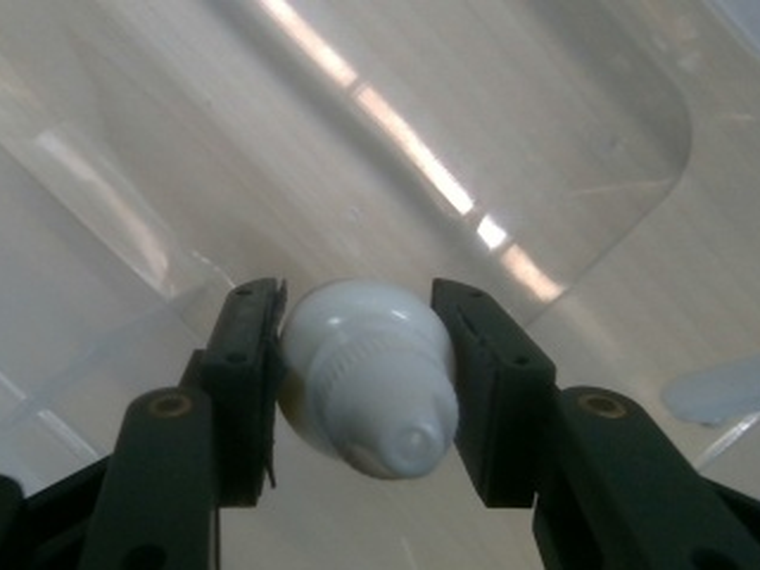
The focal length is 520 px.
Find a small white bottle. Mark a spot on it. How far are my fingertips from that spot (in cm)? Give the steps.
Where the fingertips would meet: pixel (346, 315), depth: about 11.2 cm
Small white bottle: pixel (366, 397), depth: about 7.2 cm
Forward = object depth - fingertip depth = 7.2 - 11.2 = -4.0 cm
Right of the fingertips: about 0.0 cm
Down from the fingertips: about 0.9 cm
Straight-line distance = sqrt(forward^2 + right^2 + down^2) = sqrt((-4.0)^2 + 0.0^2 + 0.9^2) = 4.1 cm
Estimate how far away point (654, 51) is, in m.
0.173
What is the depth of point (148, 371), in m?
0.191
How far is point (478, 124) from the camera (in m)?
0.177
